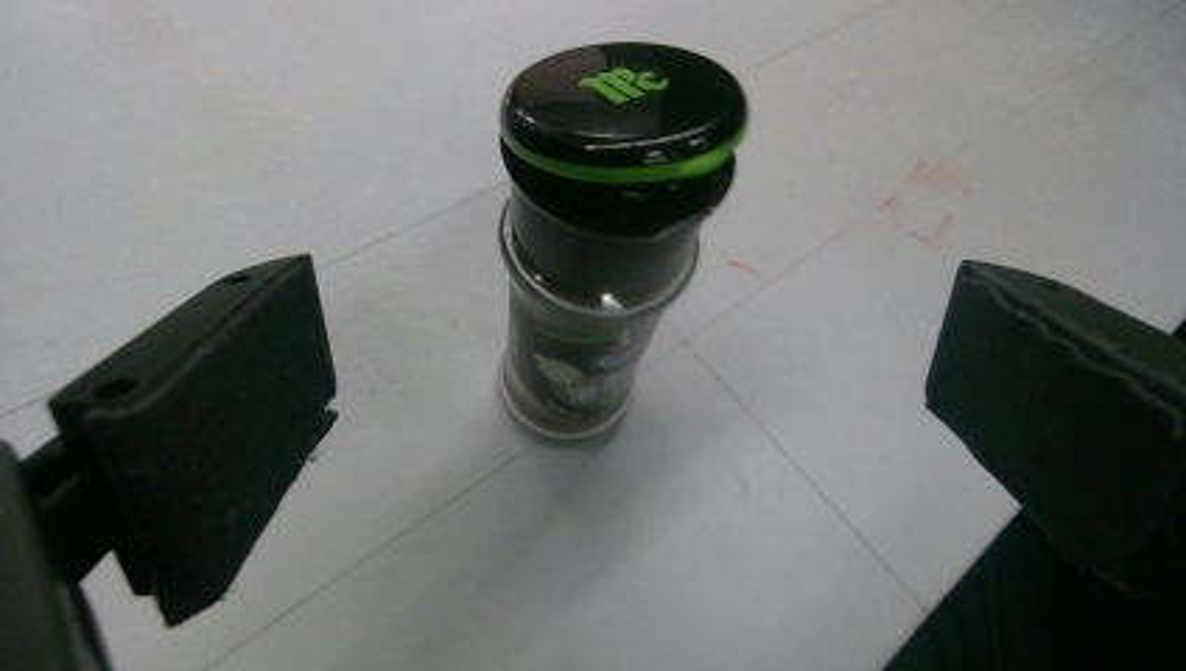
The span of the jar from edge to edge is 40 mm.
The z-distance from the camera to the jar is 101 mm.
